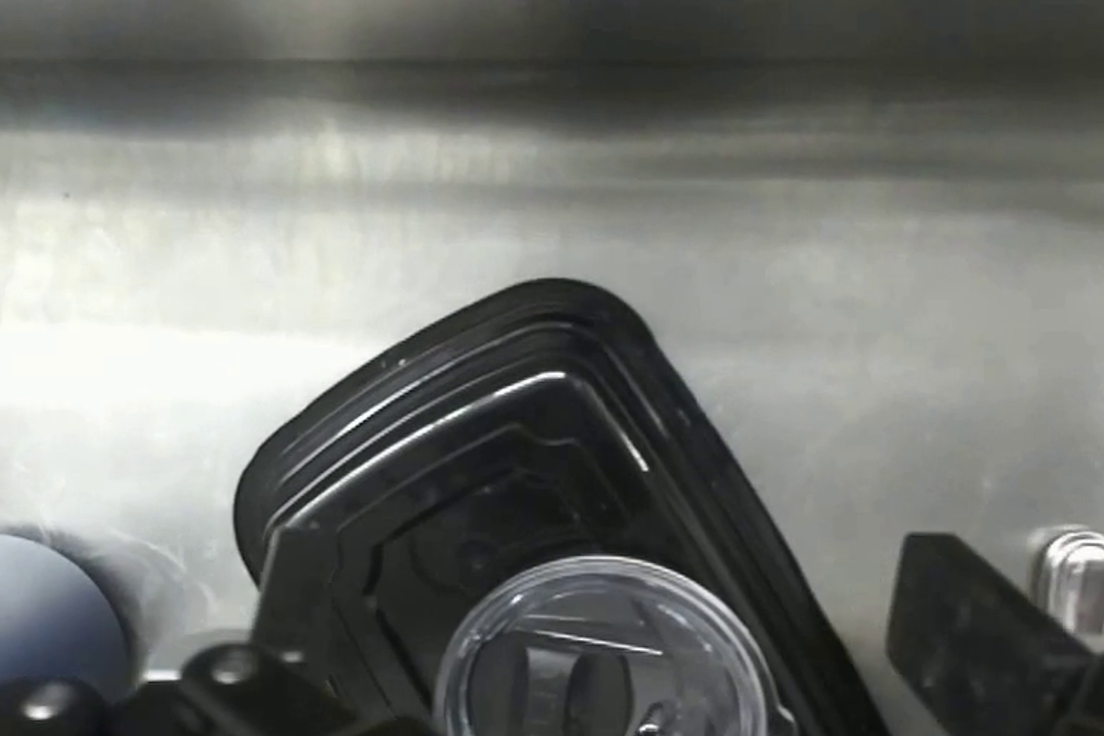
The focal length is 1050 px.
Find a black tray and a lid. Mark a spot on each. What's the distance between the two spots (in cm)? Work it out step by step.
Black tray: pixel (509, 450), depth ≈ 29.2 cm
Lid: pixel (603, 689), depth ≈ 28.8 cm
Difference across the image ≈ 7.0 cm
Depth difference = 29.2 − 28.8 = 0.4 cm
Straight-line distance = √(difference across the image² + depth difference²) = √(7.0² + 0.4²) = 7.0 cm
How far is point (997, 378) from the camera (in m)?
0.318
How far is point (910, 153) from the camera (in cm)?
30.6
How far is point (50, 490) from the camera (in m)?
0.356
